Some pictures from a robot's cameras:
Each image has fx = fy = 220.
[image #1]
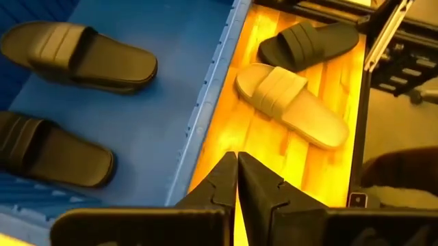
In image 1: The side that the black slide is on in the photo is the right.
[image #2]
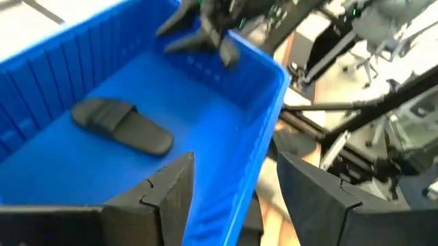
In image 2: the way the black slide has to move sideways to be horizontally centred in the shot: right.
